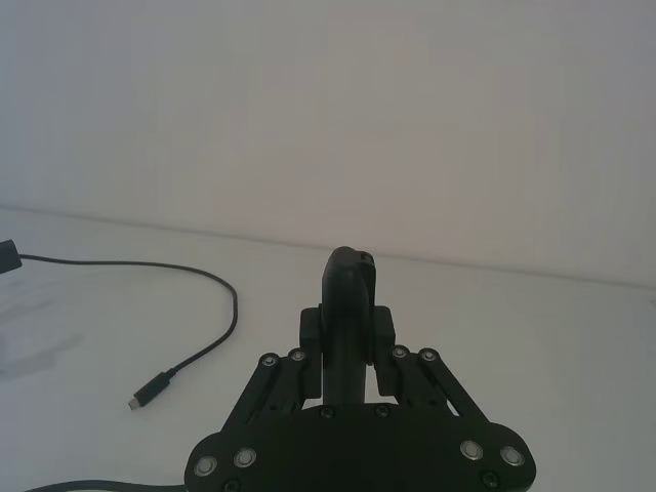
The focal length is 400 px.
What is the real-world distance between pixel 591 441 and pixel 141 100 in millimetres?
587

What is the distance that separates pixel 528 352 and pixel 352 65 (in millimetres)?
353

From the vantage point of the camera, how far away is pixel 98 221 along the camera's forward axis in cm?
56.3

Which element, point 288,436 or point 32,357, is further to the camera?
point 32,357

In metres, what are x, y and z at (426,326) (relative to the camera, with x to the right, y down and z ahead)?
(0.092, 0.077, 0.383)

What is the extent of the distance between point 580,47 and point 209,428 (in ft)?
1.652

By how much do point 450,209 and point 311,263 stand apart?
19.5 centimetres

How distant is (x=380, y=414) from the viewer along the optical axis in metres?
0.113

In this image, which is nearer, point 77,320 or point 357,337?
point 357,337

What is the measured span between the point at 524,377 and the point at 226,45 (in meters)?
0.466

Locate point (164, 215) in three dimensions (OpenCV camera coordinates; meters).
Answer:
(-0.245, -0.045, 0.595)

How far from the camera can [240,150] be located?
0.528 m

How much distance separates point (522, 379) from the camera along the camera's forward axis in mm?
324

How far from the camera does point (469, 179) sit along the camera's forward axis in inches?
19.63

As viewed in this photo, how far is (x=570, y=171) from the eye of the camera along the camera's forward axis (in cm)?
47.5

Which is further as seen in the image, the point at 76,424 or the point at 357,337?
the point at 76,424

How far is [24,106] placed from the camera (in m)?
0.551

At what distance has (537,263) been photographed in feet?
1.751

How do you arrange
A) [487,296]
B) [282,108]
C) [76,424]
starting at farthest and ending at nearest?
[282,108]
[487,296]
[76,424]

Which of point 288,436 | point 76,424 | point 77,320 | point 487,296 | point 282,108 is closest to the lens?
point 288,436

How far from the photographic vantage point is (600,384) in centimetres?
32.4

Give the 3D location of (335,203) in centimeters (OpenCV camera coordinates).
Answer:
(0.8, -5.7, 54.1)

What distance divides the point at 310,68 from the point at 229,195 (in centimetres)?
20.4
